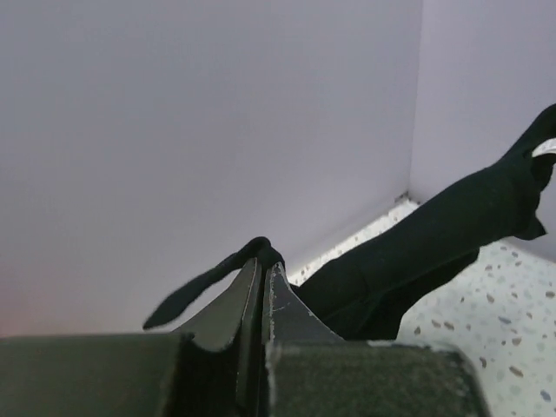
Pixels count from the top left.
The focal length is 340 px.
Need to know if point (x=256, y=197) is further from the camera than point (x=6, y=287). True or false? True.
What is the depth value of point (x=118, y=201)? 526 mm.
Would point (x=41, y=241) be more than 200 mm from the camera in this shot? True or false? True.
